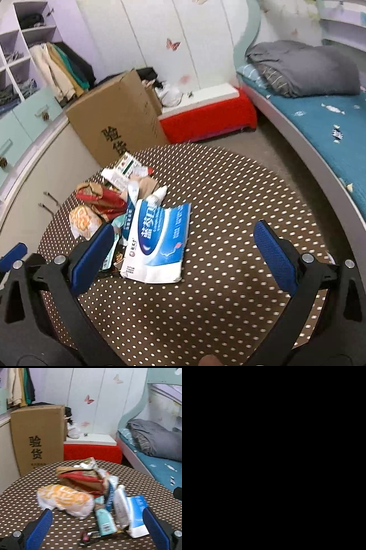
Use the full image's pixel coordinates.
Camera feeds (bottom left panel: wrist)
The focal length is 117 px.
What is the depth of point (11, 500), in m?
0.232
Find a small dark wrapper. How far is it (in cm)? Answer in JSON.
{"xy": [88, 537], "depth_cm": 19.3}
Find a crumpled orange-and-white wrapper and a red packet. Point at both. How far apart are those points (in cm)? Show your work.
Crumpled orange-and-white wrapper: at (65, 500), depth ~ 22.1 cm
Red packet: at (85, 481), depth ~ 24.0 cm
Offset across the image ~ 5.2 cm
Depth offset = 24.0 - 22.1 = 1.9 cm
Distance = sqrt(offset across the image**2 + depth offset**2) = sqrt(5.2**2 + 1.9**2) = 5.5 cm
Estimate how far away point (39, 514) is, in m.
0.223
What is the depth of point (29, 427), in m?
0.750
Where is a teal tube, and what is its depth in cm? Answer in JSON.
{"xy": [105, 519], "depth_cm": 21.8}
